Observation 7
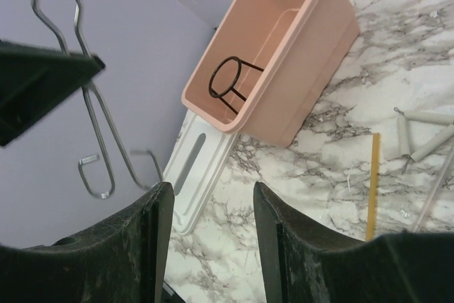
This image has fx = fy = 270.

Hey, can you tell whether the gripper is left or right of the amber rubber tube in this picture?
Left

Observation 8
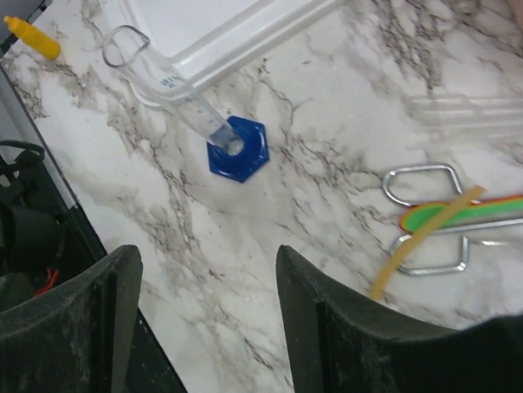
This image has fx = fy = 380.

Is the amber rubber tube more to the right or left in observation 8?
Right

